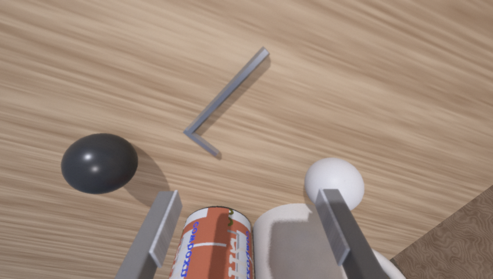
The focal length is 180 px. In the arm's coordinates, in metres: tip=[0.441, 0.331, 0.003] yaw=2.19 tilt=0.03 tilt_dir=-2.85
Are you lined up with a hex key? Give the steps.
Hex key: pixel (222, 98)
Going straight down, the gripper lands at: (246, 137)
Gap right in the image ≈ -0.015 m
Gap up in the image ≈ 0.032 m
Image right, in the arm's axes = (cos(yaw), sin(yaw)) = (cos(2.19), sin(2.19)) = (-0.580, 0.814)
Image up, in the arm's axes = (-sin(yaw), cos(yaw)) = (-0.814, -0.580)
Move = gap right × image right + gap up × image up = -0.015 × (-0.580, 0.814) + 0.032 × (-0.814, -0.580) = (-0.017, -0.031) m
Target = tip + move = (0.441, 0.331) + (-0.017, -0.031) = (0.424, 0.300) m
Distance to move = √((-0.017)² + (-0.031)²) = 0.035 m
Lined up (within 0.02 m)? 0.035 ≥ 0.02, so no
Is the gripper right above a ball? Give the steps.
Ball: pixel (335, 179)
Going straight down, the gripper lands at: (246, 137)
Gap right in the image ≈ 0.056 m
Gap up in the image ≈ -0.014 m
Image right, in the arm's axes = (cos(yaw), sin(yaw)) = (cos(2.19), sin(2.19)) = (-0.580, 0.814)
Image up, in the arm's axes = (-sin(yaw), cos(yaw)) = (-0.814, -0.580)
Move = gap right × image right + gap up × image up = 0.056 × (-0.580, 0.814) + (-0.014) × (-0.814, -0.580) = (-0.021, 0.054) m
Target = tip + move = (0.441, 0.331) + (-0.021, 0.054) = (0.420, 0.385) m
Distance to move = √((-0.021)² + 0.054²) = 0.058 m
Lined up (within 0.02 m)? 0.058 ≥ 0.02, so no
